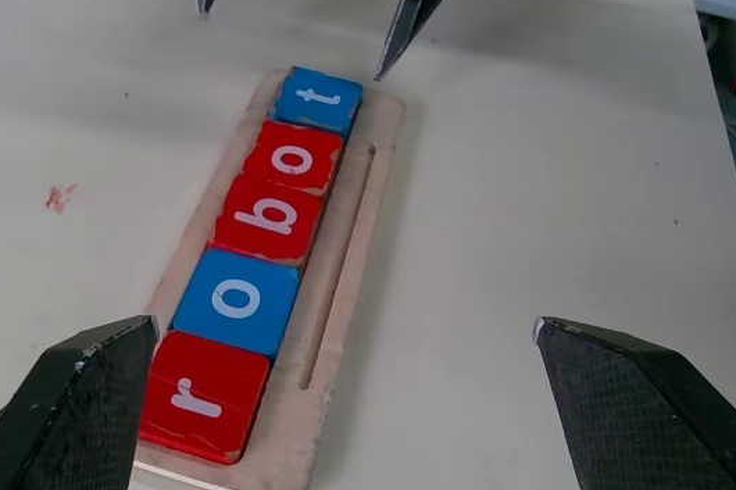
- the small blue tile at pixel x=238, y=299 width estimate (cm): 3.0
